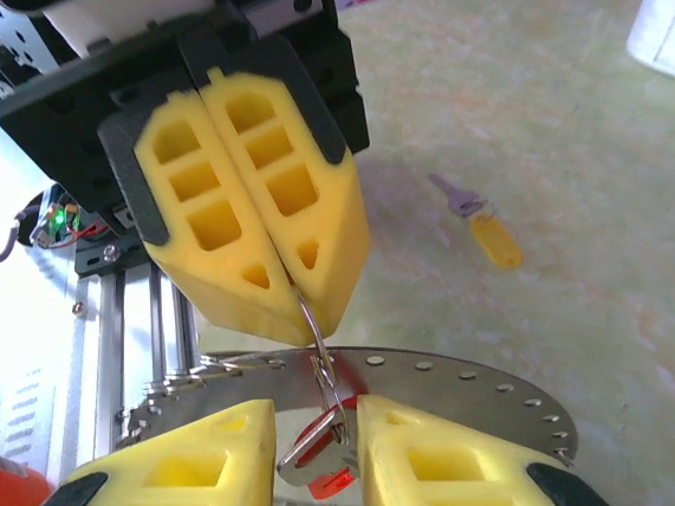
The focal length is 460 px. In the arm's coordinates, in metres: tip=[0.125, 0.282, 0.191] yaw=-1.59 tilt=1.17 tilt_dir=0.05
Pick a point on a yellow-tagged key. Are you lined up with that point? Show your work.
Yellow-tagged key: at (499, 245)
Spot straight below the gripper: (327, 445)
Error right in the image: about 0.106 m
Error up in the image: about 0.177 m
Image right, in the arm's axes = (cos(yaw), sin(yaw)) = (cos(-1.59), sin(-1.59)) = (-0.019, -1.000)
Image up, in the arm's axes = (-sin(yaw), cos(yaw)) = (1.000, -0.019)
Move = error right * image right + error up * image up = 0.106 * (-0.019, -1.000) + 0.177 * (1.000, -0.019) = (0.175, -0.109) m
New position = tip + move = (0.125, 0.282) + (0.175, -0.109) = (0.300, 0.173) m
Length of the move = sqrt(0.175^2 + (-0.109)^2) = 0.206 m
Lined up (within 0.02 m)? 0.206 >= 0.02, so no
